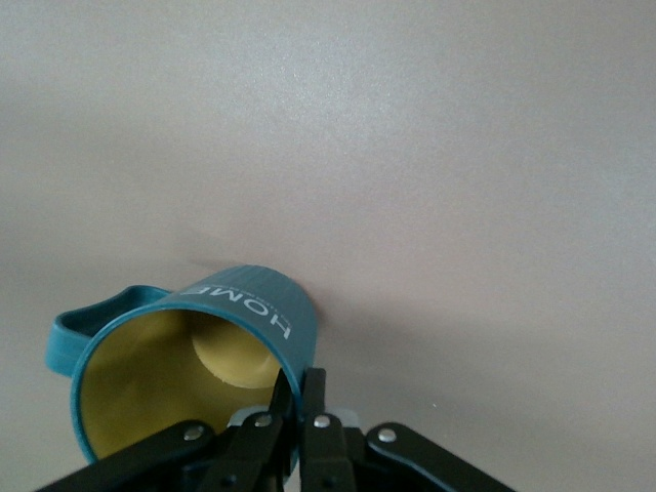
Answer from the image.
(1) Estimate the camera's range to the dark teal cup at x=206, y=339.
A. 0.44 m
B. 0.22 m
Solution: B.
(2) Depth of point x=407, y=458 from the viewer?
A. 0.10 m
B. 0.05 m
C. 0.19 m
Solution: A.
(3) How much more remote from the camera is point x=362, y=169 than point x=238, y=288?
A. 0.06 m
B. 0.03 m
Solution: A.
